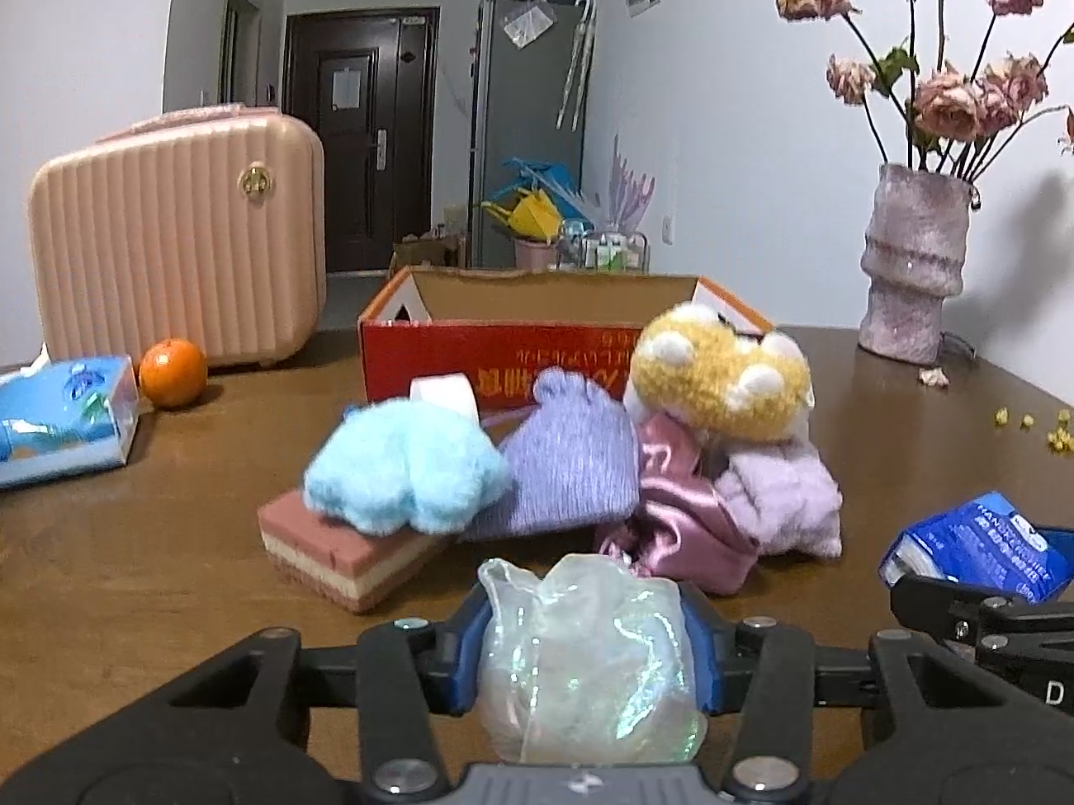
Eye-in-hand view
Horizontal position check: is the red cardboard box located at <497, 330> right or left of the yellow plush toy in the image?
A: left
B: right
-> A
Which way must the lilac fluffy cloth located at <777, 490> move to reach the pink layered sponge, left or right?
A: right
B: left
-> B
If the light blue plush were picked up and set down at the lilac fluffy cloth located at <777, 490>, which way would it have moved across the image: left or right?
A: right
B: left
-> A
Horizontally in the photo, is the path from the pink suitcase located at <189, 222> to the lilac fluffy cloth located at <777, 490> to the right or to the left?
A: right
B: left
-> A
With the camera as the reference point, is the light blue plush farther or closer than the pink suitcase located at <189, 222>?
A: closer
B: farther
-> A
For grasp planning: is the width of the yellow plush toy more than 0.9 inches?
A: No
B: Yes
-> B
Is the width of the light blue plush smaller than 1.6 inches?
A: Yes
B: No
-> B
